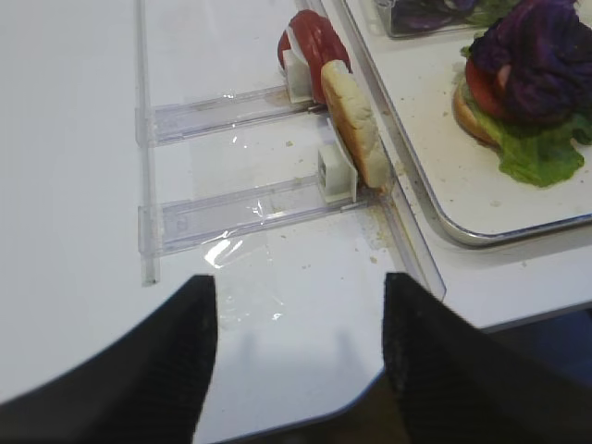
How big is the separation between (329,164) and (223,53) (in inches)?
7.99

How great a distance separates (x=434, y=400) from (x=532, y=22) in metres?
0.297

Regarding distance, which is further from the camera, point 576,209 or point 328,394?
point 576,209

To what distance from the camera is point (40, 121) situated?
15.75 inches

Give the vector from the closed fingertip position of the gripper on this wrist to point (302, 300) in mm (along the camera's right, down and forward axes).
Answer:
(2, 36, 172)

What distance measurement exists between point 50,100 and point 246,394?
319mm

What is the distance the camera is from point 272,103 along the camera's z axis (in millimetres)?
392

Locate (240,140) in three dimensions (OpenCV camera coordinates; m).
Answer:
(-0.046, -0.050, 0.372)

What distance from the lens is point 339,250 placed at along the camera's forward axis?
1.021 feet

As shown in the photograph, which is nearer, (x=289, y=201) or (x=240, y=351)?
(x=240, y=351)

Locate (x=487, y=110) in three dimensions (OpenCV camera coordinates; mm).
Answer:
(139, -66, 333)

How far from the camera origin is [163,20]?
46.9 centimetres

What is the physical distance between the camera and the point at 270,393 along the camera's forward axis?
264mm

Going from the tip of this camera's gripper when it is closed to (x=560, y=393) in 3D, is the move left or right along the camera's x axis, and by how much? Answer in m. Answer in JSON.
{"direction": "right", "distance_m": 0.036}

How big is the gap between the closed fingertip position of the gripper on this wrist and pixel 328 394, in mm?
164

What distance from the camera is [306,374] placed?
26.8cm

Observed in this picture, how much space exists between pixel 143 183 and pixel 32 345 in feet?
0.434

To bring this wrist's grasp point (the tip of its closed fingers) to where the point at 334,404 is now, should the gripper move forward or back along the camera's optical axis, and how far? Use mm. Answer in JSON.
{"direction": "forward", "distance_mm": 137}

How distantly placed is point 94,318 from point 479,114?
0.305 m

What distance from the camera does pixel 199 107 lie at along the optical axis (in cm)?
39.5

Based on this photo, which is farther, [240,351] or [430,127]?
[430,127]

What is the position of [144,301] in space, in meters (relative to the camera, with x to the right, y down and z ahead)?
(-0.101, 0.066, 0.300)

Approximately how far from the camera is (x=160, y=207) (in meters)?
0.340

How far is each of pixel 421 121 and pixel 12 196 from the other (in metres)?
0.328

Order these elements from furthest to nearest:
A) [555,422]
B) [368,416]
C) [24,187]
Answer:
1. [24,187]
2. [368,416]
3. [555,422]

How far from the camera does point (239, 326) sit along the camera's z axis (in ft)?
0.941

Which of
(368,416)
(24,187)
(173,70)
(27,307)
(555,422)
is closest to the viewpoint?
(555,422)
